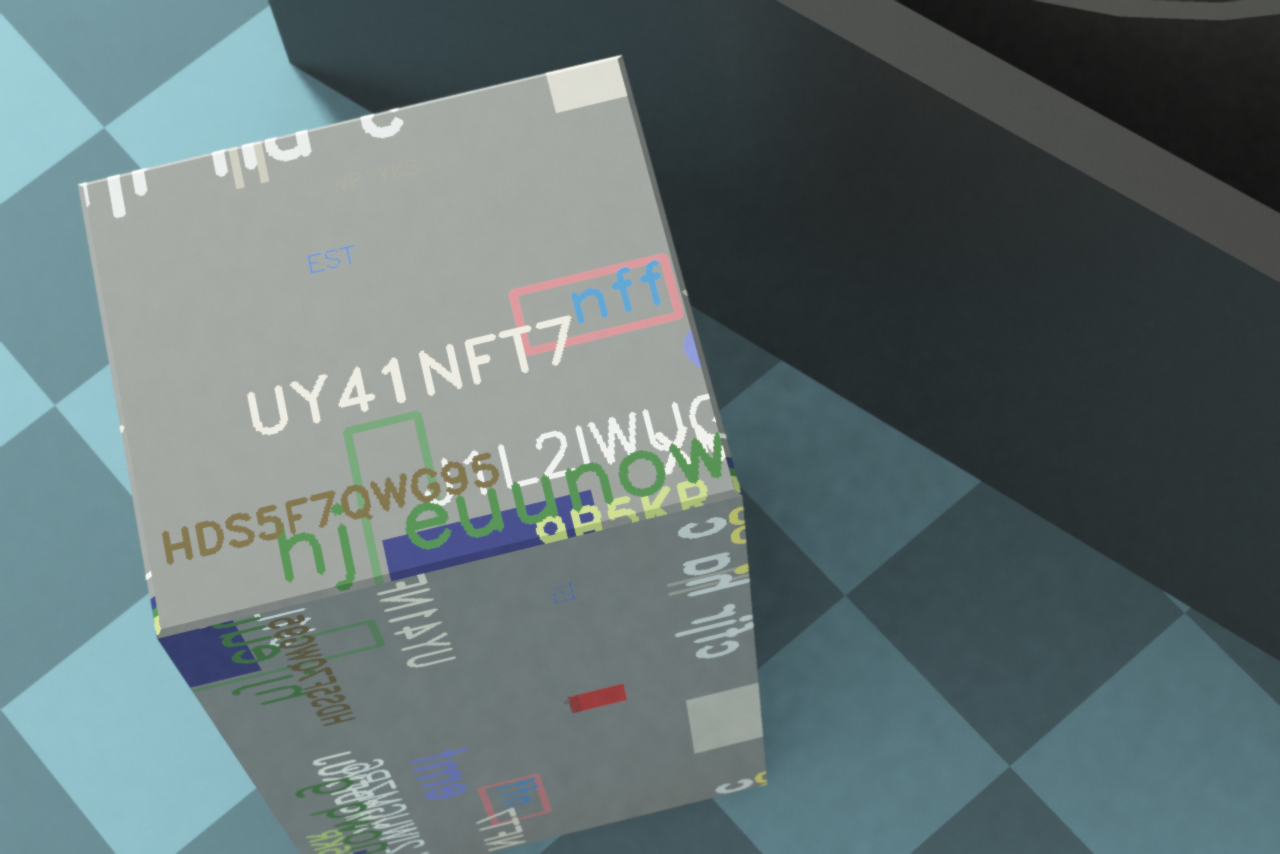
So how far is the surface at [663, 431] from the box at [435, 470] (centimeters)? About 2.9 centimeters
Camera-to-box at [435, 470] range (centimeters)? About 35.7 centimeters
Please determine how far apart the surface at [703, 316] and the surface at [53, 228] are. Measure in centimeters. About 12.2 centimeters
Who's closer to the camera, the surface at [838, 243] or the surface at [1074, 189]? The surface at [1074, 189]
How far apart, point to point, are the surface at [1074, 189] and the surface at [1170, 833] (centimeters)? About 13.0 centimeters
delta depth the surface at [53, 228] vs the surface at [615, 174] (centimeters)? About 14.9 centimeters
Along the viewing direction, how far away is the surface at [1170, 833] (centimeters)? About 46.1 centimeters
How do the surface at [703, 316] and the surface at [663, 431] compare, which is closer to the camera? The surface at [663, 431]
